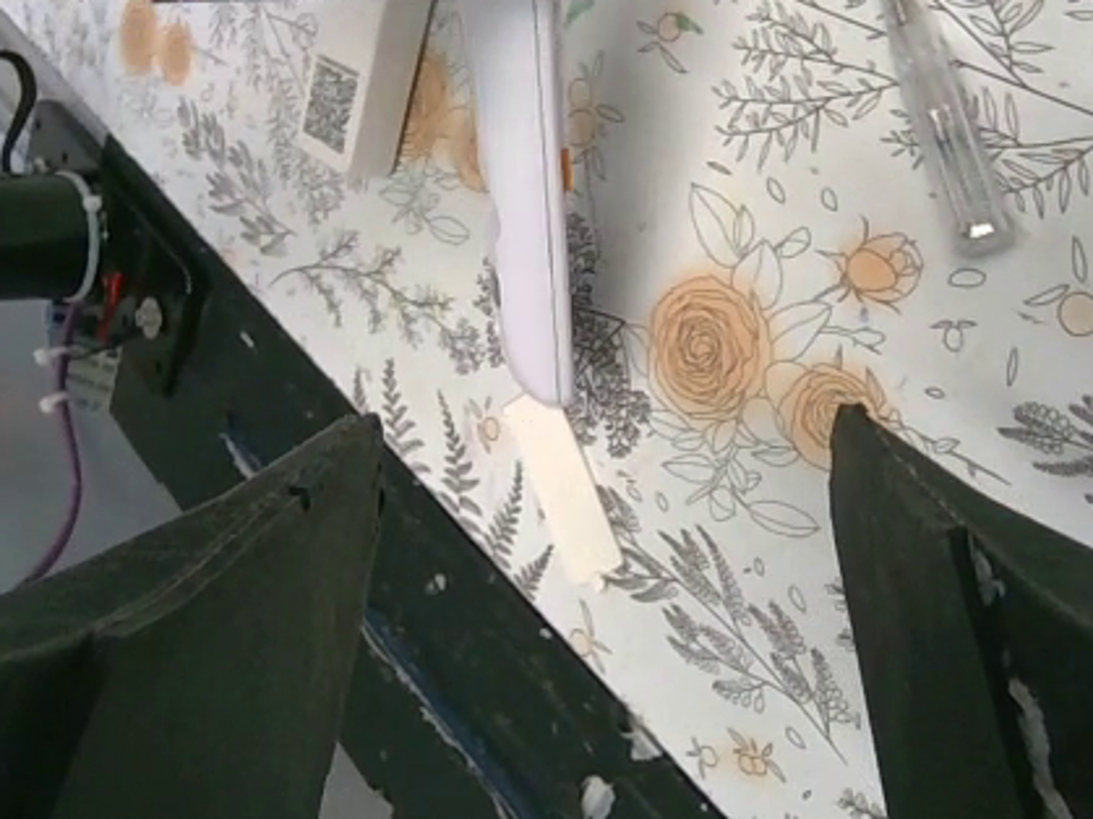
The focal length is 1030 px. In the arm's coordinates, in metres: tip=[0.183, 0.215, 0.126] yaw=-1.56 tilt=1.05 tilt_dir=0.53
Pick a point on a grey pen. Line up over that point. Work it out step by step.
Grey pen: at (937, 105)
Going straight down, the gripper lands at: (938, 382)
Error right in the picture: about 0.000 m
Error up in the picture: about 0.063 m
Picture right, in the arm's axes = (cos(yaw), sin(yaw)) = (cos(-1.56), sin(-1.56)) = (0.011, -1.000)
Picture up, in the arm's axes = (-sin(yaw), cos(yaw)) = (1.000, 0.011)
Move = error right * picture right + error up * picture up = 0.000 * (0.011, -1.000) + 0.063 * (1.000, 0.011) = (0.063, 0.001) m
New position = tip + move = (0.183, 0.215) + (0.063, 0.001) = (0.246, 0.216) m
Distance to move = sqrt(0.063^2 + 0.001^2) = 0.063 m
Lined up already (within 0.02 m)? 0.063 >= 0.02, so no
